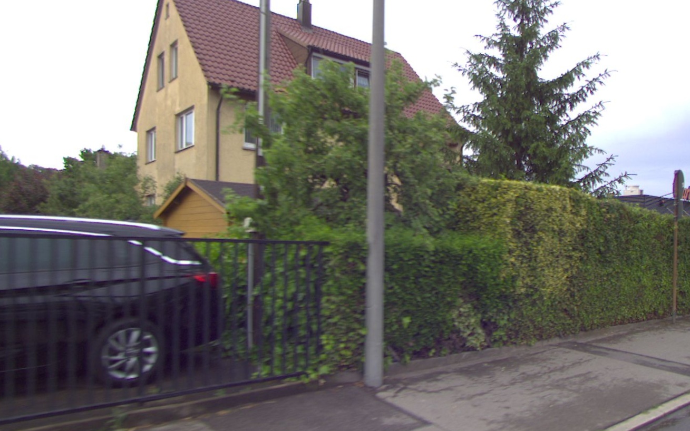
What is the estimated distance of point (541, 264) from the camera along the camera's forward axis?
6966 mm

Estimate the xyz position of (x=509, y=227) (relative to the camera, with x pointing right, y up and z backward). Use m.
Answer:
(2.10, -0.15, -6.49)

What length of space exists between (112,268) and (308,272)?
1.74 metres

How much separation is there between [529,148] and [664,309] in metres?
4.46

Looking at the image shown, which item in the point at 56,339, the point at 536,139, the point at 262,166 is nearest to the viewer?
the point at 56,339

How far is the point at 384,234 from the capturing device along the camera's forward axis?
17.7 feet

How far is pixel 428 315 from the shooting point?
18.8 feet

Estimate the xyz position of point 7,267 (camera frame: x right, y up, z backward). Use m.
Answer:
(-2.73, -0.42, -4.46)

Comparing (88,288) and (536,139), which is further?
(536,139)

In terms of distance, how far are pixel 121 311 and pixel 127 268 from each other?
463 millimetres

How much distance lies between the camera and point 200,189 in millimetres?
10441

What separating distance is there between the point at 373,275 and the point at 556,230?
335 cm

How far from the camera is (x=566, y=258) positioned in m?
7.32

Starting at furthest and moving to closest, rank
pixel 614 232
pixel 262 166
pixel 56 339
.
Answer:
pixel 614 232 → pixel 262 166 → pixel 56 339

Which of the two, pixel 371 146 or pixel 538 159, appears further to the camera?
pixel 538 159

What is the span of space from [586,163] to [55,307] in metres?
10.4

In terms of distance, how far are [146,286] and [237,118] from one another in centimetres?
184

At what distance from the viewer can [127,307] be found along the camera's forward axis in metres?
4.10

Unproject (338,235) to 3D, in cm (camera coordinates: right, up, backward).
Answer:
(-6, -19, -514)

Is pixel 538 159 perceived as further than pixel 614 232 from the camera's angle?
Yes

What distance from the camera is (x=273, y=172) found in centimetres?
695

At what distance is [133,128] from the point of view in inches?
1007

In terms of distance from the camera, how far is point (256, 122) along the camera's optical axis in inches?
220
